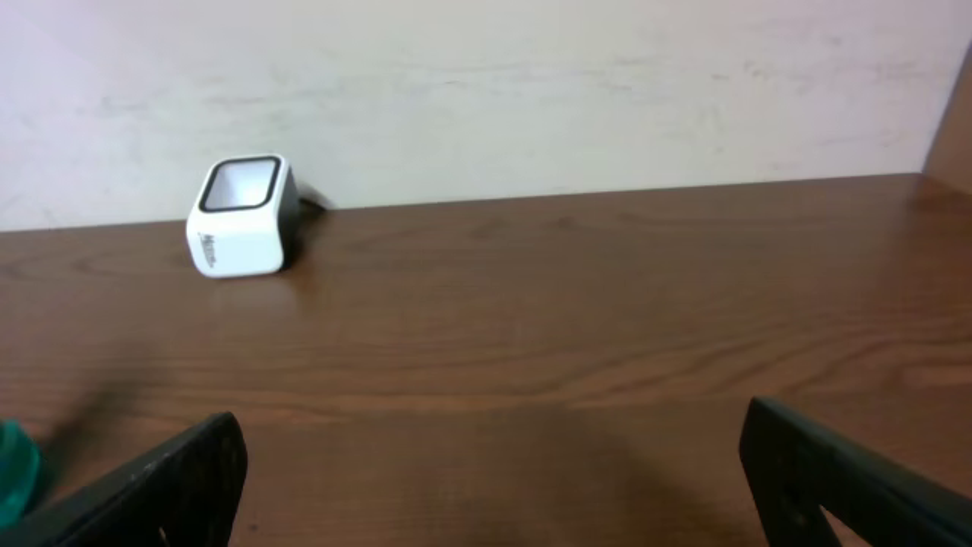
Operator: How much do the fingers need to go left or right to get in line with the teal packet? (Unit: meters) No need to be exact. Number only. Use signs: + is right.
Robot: -0.26
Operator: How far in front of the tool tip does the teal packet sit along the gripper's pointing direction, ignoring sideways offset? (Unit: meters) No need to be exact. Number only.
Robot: 0.14
